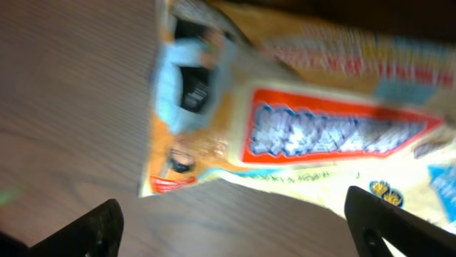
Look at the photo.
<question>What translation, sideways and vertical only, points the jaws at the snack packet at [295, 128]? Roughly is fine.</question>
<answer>right: 38 millimetres and up: 17 millimetres</answer>
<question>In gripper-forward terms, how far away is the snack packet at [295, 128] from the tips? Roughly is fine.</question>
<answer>about 45 millimetres</answer>
